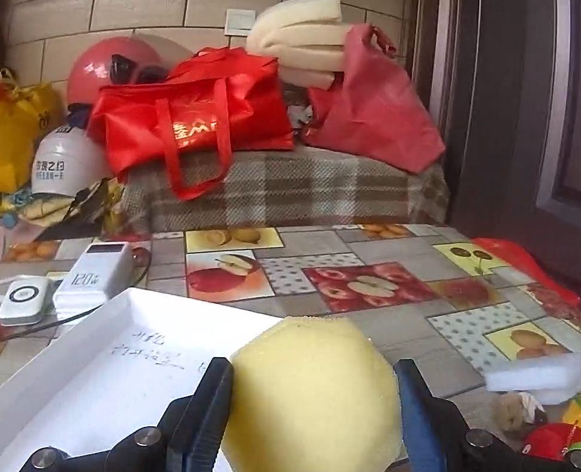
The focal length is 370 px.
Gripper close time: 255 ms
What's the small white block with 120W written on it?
It looks like a white power adapter or charger.
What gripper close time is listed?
The listed gripper close time is 255 ms.
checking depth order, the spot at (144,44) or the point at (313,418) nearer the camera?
The point at (313,418).
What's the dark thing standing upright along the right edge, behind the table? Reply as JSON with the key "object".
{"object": "dark wooden door or panel"}
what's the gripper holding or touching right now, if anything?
a pale yellow rounded object
